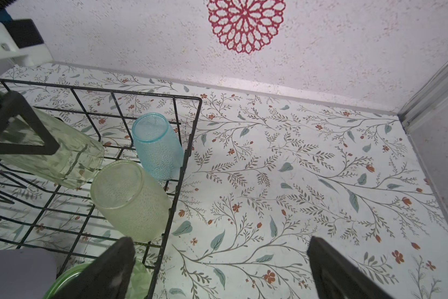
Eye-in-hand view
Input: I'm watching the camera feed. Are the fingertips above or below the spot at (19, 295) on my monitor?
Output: The fingertips appear above the spot at (19, 295) in the picture.
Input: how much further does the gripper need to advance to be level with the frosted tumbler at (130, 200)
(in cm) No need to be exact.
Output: 9cm more.
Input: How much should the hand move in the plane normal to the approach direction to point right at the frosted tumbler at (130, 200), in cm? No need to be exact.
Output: Move the gripper 10cm left and 5cm down.
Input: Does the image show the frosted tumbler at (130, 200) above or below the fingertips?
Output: The frosted tumbler at (130, 200) appears above the fingertips in the image.
